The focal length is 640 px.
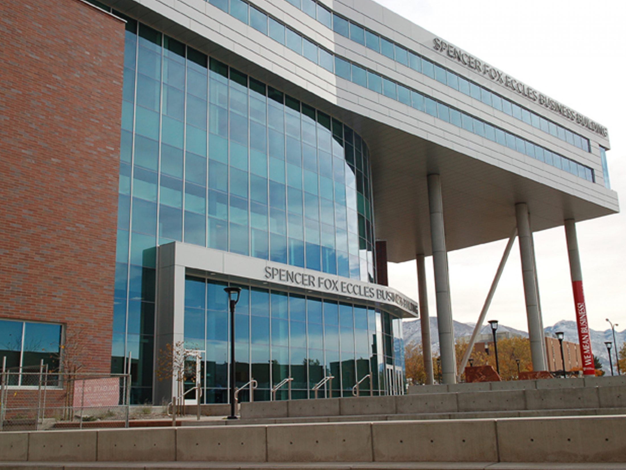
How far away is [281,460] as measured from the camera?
956 centimetres

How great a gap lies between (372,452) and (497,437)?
1.78 metres

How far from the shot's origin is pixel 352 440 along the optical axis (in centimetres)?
915

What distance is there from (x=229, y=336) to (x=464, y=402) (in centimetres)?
1251

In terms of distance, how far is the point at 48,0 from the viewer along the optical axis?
23.0 meters

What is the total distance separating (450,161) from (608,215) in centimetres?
1933

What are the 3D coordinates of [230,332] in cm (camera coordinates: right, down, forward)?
(-358, 421, 2767)

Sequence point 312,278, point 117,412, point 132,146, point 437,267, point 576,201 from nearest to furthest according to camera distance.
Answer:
point 117,412 < point 132,146 < point 312,278 < point 437,267 < point 576,201

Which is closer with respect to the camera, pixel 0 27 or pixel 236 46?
pixel 0 27

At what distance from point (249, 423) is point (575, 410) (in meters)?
8.58

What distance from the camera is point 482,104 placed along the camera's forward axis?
43462 millimetres

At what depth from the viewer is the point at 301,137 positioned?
34039 mm

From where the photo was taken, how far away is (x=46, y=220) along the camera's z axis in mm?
21299

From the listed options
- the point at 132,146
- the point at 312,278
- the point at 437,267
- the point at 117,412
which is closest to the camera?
the point at 117,412

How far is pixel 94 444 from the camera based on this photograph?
11308 mm

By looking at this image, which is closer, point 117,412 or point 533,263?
point 117,412

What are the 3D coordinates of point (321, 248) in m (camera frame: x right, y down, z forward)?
(0.46, 0.73, 33.82)

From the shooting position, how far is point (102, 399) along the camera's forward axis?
21340 millimetres

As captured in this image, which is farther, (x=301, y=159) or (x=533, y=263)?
(x=533, y=263)

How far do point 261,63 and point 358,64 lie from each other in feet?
24.5

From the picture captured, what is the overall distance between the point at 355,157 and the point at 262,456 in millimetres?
29229

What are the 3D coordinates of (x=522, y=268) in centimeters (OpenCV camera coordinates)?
(1580, 253, 4816)

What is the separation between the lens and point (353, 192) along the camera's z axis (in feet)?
122
